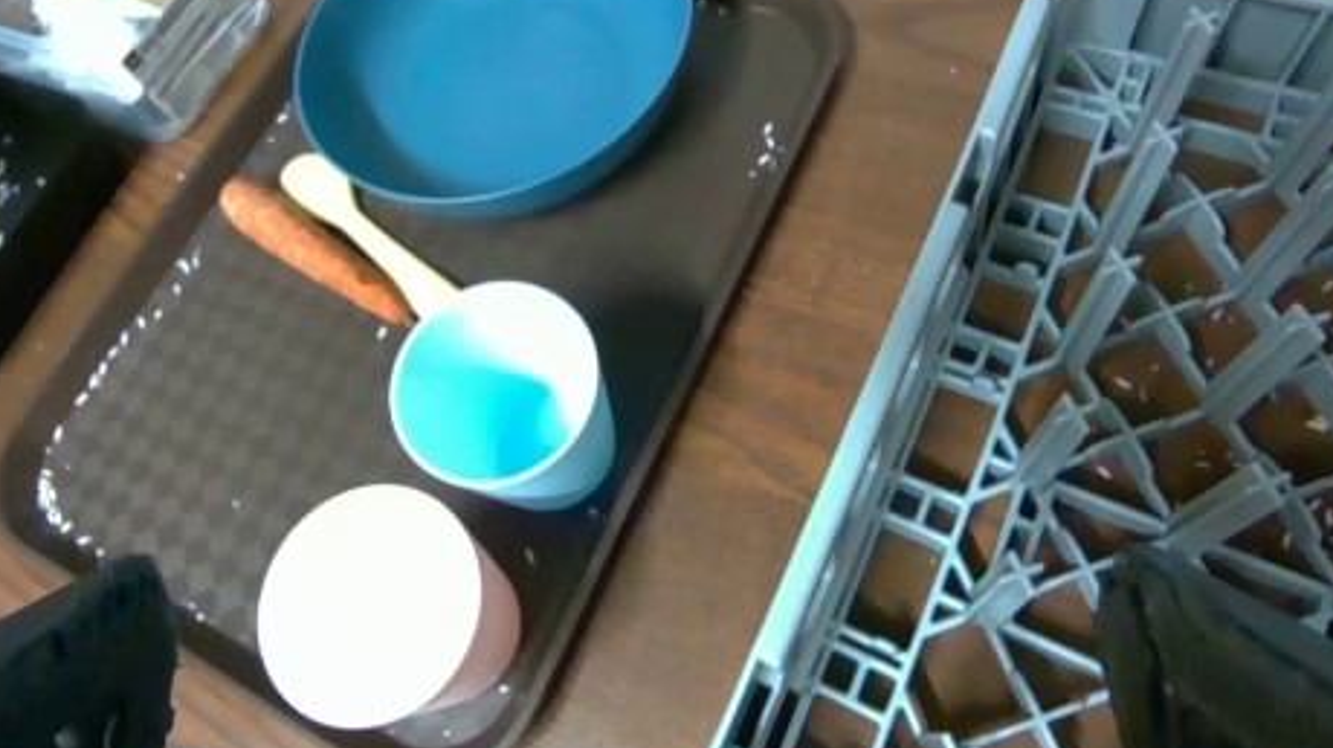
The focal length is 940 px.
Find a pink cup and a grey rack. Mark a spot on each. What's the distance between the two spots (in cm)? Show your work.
Pink cup: pixel (389, 624), depth ≈ 30.5 cm
Grey rack: pixel (1221, 326), depth ≈ 36.3 cm
Gap across the image ≈ 32.3 cm
Depth gap = 36.3 − 30.5 = 5.8 cm
Total distance = √(gap across the image² + depth gap²) = √(32.3² + 5.8²) = 32.8 cm
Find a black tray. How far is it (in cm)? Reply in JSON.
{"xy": [184, 447], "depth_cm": 44.6}
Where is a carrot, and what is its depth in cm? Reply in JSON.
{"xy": [268, 218], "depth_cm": 46.3}
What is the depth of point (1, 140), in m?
0.564
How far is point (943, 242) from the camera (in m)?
0.306
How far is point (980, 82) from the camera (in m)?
0.447
